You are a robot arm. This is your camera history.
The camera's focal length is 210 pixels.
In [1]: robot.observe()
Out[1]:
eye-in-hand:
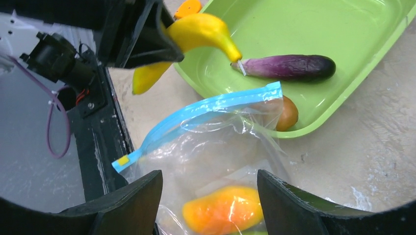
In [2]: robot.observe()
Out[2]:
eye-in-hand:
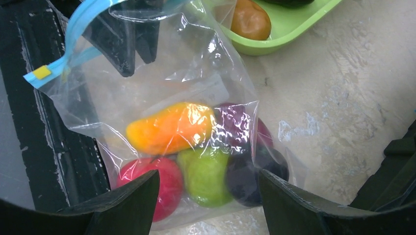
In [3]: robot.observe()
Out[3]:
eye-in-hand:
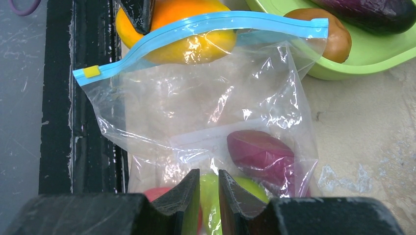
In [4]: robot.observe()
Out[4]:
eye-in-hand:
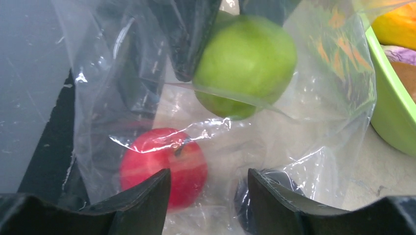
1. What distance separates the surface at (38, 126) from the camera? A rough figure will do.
The z-distance from the camera to the surface at (38, 126) is 25 centimeters.
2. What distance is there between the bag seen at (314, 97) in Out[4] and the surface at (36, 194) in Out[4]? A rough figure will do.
The 3D distance between the bag seen at (314, 97) in Out[4] and the surface at (36, 194) in Out[4] comes to 33 centimeters.
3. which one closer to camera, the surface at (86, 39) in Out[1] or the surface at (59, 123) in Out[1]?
Looking at the surface at (86, 39) in Out[1] and the surface at (59, 123) in Out[1], what sits nearer the lens is the surface at (59, 123) in Out[1].
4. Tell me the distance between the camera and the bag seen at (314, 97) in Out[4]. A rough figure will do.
The depth at the bag seen at (314, 97) in Out[4] is 25 centimeters.
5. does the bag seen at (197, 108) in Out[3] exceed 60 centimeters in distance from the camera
No.
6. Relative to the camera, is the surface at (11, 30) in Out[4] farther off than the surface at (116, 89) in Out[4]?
Yes.
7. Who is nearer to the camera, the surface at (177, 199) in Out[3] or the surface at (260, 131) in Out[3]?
The surface at (177, 199) in Out[3] and the surface at (260, 131) in Out[3] differ in depth, and the closer of them is the surface at (177, 199) in Out[3].
